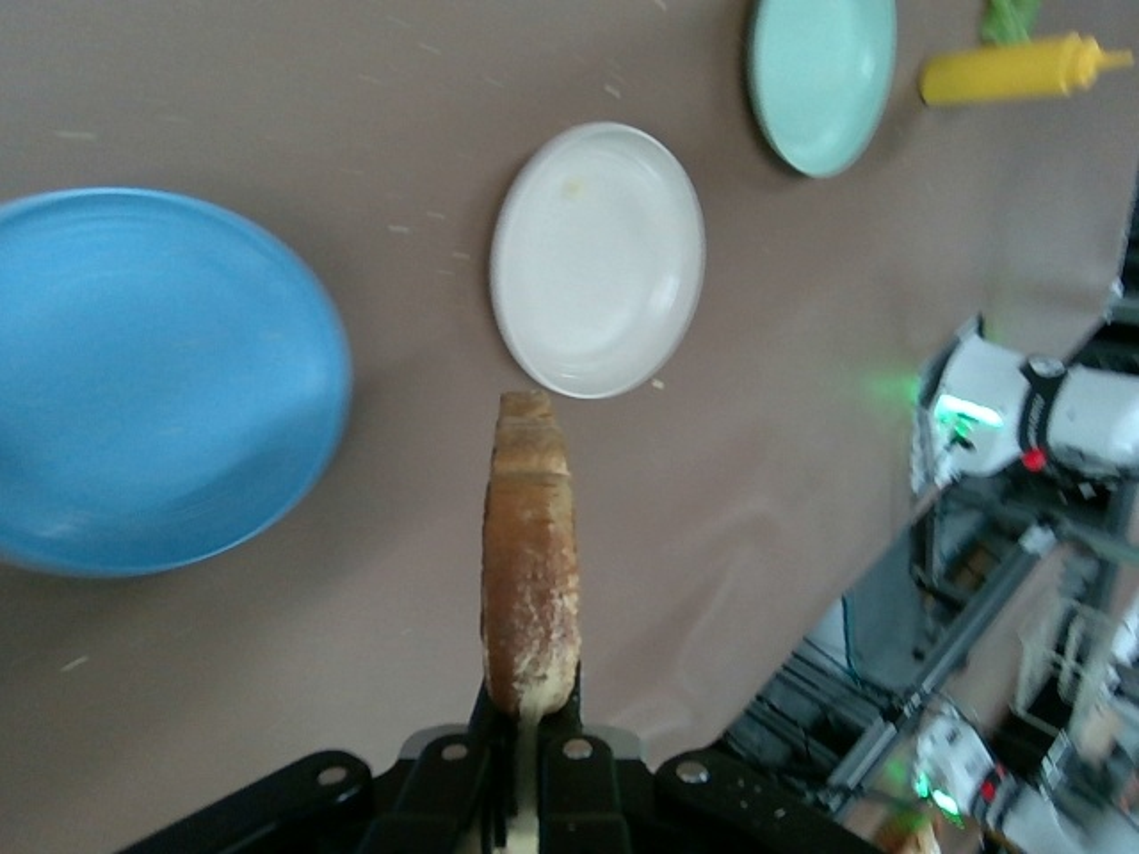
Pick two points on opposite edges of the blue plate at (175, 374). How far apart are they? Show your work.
Actual size ≈ 19.7 cm
Opposite edges: (175, 196), (175, 566)
Size in the image = 566 − 196 = 370 px
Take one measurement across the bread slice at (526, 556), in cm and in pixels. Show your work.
Actual size ≈ 1.7 cm
Opposite edges: (483, 558), (575, 555)
Size in the image = √((575 − 483)² + (558 − 555)²) = 92 px
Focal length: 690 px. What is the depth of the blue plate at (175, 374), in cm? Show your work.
Distance from the camera = focal length × actual size / size in the image = 690 × 19.7 / 370 = 36.7 cm
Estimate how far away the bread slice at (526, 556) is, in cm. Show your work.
Distance from the camera = focal length × actual size / size in the image = 690 × 1.7 / 92 = 12.8 cm
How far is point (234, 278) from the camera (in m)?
0.37
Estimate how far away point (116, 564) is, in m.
0.36
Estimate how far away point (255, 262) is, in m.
0.37
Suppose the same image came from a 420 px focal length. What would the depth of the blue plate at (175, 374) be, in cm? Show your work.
Distance from the camera = focal length × actual size / size in the image = 420 × 19.7 / 370 = 22.4 cm
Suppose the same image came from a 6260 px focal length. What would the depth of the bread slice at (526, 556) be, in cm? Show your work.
Distance from the camera = focal length × actual size / size in the image = 6260 × 1.7 / 92 = 115.7 cm
